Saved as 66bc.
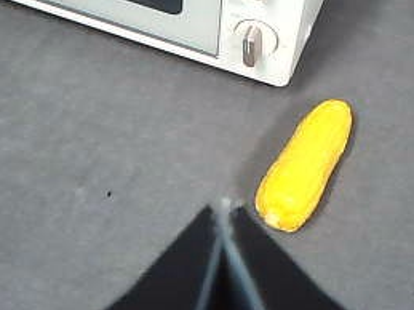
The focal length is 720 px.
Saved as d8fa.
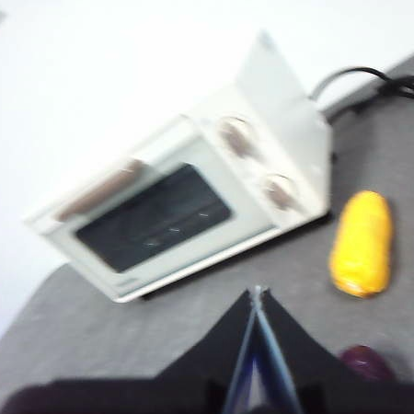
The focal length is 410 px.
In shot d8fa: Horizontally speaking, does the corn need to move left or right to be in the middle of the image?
left

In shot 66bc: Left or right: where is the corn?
right

